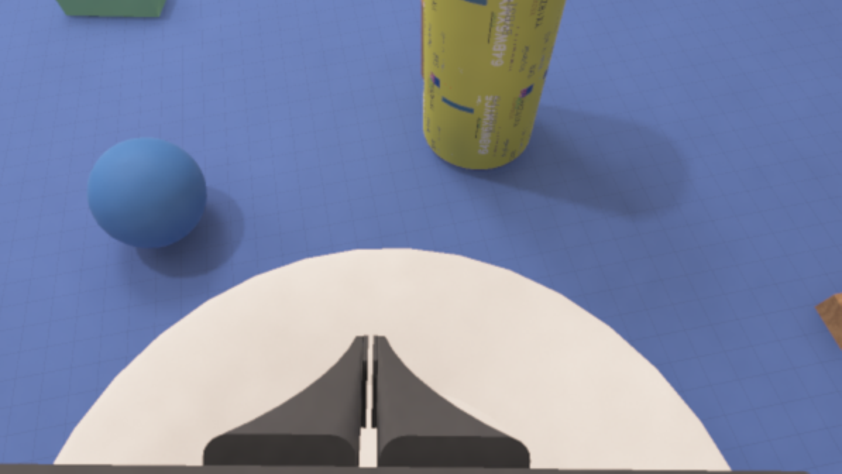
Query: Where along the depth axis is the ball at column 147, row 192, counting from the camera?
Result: around 22.5 centimeters
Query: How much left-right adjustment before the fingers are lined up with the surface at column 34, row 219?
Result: 16.1 centimeters left
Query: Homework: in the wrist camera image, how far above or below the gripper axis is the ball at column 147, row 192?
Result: 3.6 centimeters up
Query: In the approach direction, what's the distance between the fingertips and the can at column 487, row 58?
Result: around 7.5 centimeters
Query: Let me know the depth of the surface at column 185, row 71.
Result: around 31.7 centimeters
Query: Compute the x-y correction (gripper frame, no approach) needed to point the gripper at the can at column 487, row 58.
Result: 4.3 centimeters right, 8.6 centimeters up
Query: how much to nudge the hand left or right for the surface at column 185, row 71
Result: 10.4 centimeters left
